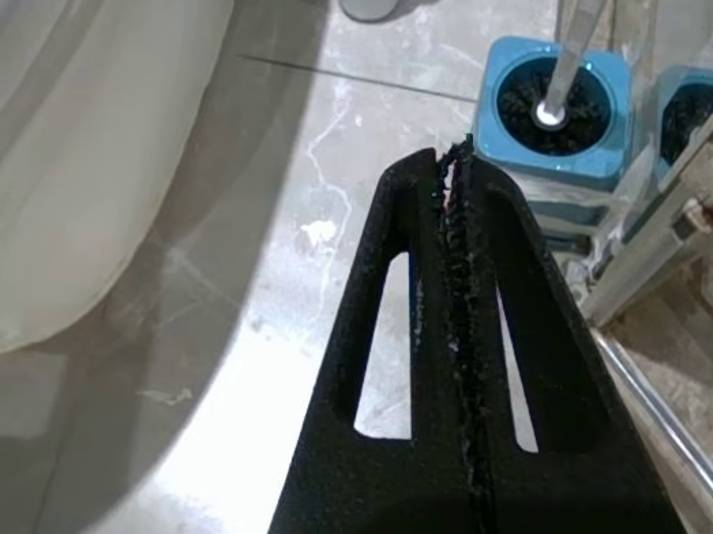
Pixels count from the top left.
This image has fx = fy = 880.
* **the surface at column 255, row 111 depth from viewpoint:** 0.776 meters.
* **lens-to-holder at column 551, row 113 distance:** 0.596 meters.
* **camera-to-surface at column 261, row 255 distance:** 0.736 meters.
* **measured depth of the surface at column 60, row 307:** 0.674 meters.
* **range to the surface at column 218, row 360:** 0.710 meters.
